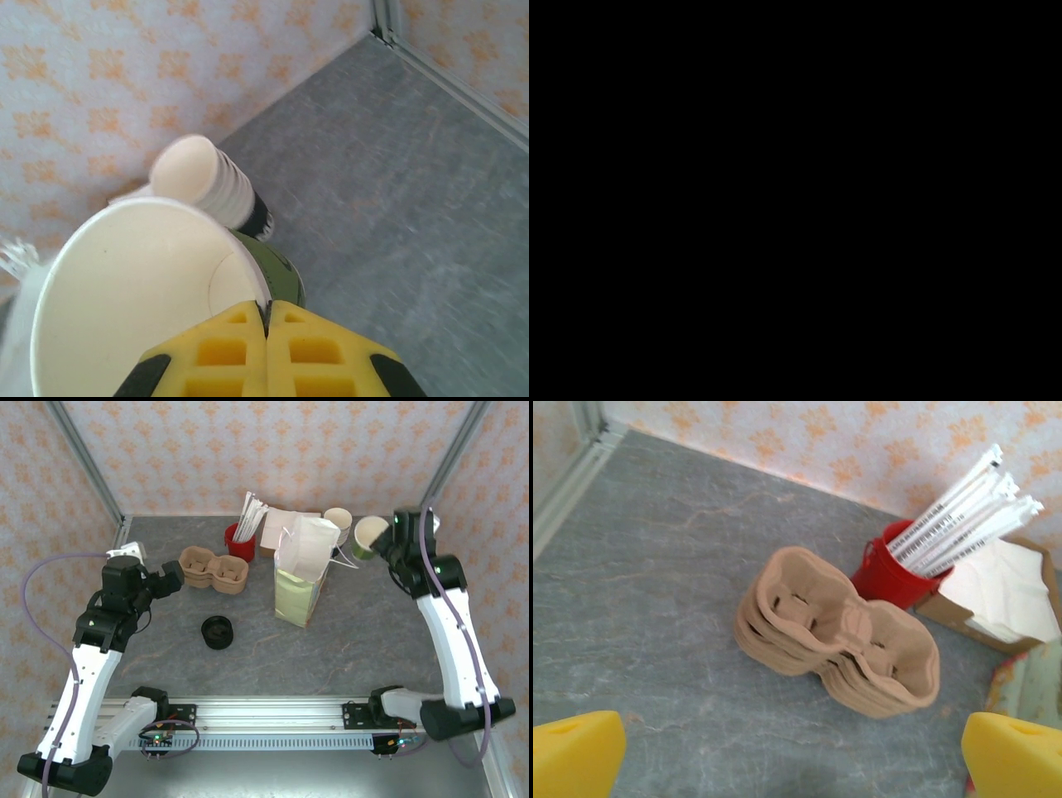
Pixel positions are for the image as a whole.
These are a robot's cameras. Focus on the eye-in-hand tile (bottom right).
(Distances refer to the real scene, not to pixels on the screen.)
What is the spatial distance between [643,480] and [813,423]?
276mm

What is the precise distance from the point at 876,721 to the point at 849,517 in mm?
336

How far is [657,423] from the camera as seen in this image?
56.6cm

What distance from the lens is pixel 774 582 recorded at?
32.5 centimetres

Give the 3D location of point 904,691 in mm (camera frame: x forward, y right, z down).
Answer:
(329, 101, 87)

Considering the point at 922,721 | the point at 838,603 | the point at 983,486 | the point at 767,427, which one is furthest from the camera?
the point at 767,427

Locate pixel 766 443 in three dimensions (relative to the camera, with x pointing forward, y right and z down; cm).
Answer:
(57.2, -5.3, -26.1)

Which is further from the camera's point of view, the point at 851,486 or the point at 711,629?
the point at 851,486

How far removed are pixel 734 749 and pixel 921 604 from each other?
1.078 feet

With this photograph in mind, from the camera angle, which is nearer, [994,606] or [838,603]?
[838,603]

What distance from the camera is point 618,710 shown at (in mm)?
345

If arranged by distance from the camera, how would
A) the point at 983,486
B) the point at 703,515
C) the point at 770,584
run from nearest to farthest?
the point at 770,584, the point at 983,486, the point at 703,515

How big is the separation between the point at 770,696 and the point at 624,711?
0.506ft

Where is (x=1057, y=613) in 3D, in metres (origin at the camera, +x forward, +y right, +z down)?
(0.535, 0.400, 0.022)

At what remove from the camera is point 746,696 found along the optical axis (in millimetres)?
389

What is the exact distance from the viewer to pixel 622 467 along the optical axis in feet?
1.666

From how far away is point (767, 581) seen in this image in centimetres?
31.6

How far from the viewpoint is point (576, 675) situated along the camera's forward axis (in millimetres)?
350

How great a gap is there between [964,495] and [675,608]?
373mm

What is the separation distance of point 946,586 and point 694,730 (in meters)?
0.381

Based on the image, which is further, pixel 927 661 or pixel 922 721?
pixel 922 721

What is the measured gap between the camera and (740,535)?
50.4 cm

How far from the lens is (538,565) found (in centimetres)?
39.6
